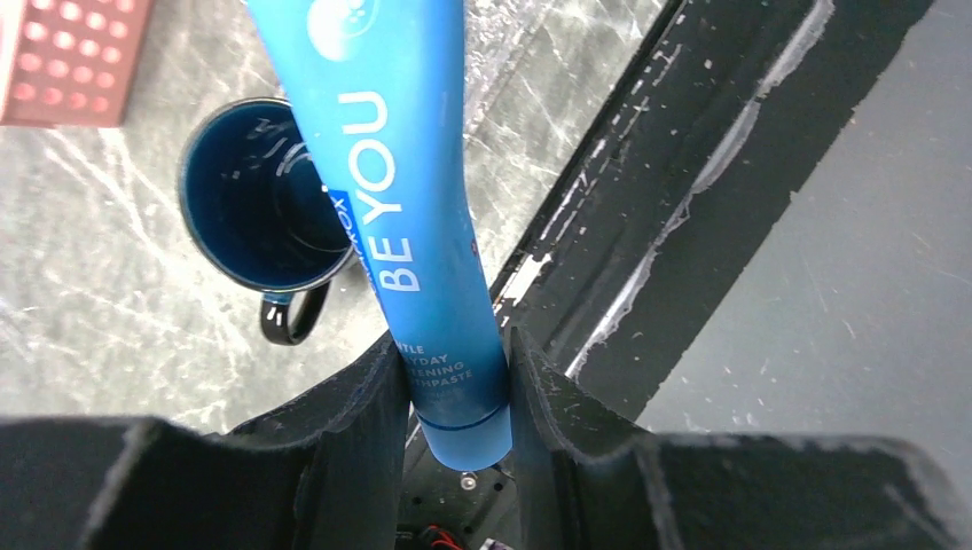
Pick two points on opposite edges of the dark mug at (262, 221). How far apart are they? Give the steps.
Actual size ≈ 11.6 cm
Edge pixels: (214, 113), (310, 329)
Size in pixels = √((310 - 214)² + (329 - 113)²) = 236 px
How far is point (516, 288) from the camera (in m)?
0.316
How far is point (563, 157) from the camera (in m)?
0.299
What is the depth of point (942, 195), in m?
0.286
